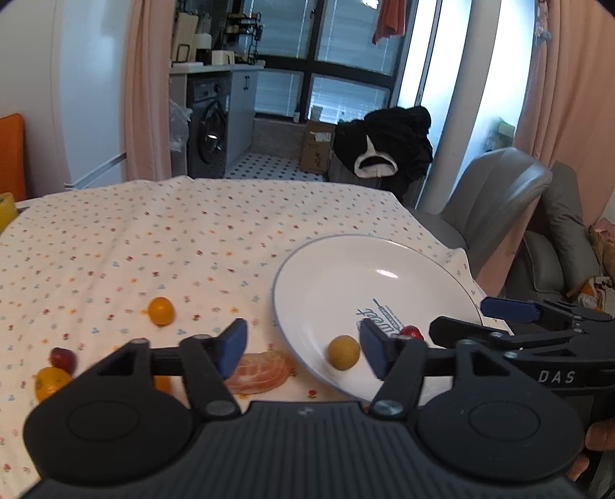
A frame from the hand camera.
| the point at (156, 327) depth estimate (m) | 0.23 |
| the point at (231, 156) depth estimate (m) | 2.23 |
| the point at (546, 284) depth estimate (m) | 0.90 |
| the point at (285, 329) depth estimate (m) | 0.21 |
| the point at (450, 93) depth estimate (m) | 1.05 |
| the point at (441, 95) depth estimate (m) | 1.23 |
